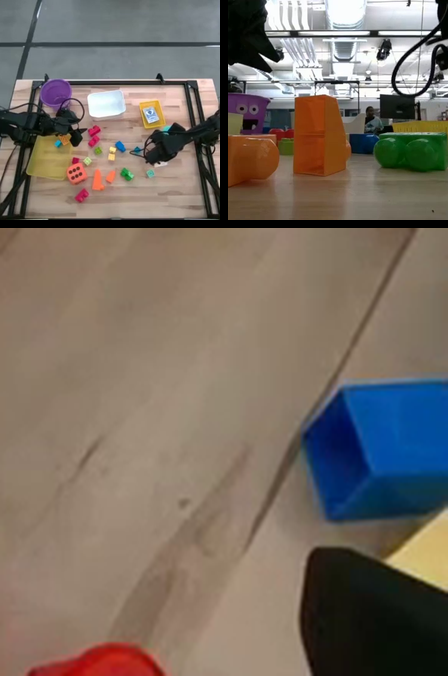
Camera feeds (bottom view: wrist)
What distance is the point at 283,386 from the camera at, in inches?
13.9 in

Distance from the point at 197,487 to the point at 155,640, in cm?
5.4 cm

